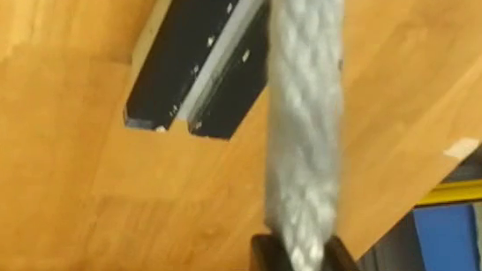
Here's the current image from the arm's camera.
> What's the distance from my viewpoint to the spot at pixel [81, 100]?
43.1 cm
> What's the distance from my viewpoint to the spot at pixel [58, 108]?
43.3 cm
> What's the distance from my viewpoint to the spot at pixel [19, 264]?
57.6 cm
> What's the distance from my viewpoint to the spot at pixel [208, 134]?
39.0 cm
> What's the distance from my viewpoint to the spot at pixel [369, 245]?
66.4 cm
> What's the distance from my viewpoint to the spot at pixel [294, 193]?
15.3 cm
